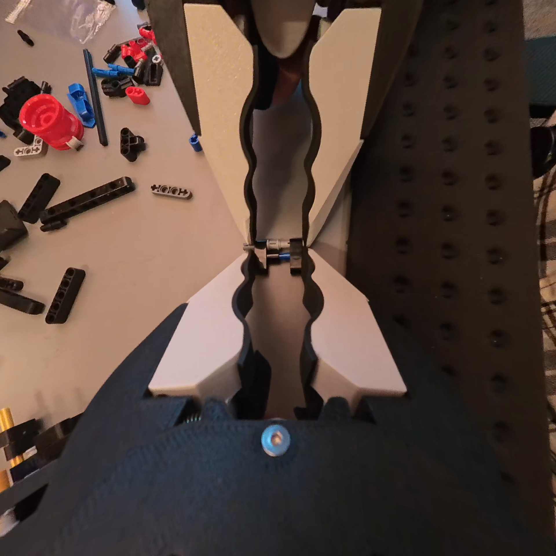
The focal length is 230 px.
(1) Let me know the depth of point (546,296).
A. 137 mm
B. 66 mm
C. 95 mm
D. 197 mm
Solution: A
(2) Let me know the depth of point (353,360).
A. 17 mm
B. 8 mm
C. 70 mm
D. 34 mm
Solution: C
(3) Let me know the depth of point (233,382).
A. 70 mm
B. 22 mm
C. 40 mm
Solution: A
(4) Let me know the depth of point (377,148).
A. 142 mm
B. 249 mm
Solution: A
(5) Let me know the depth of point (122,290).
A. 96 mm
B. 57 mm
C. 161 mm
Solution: C
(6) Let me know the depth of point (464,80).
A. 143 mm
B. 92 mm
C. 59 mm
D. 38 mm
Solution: A
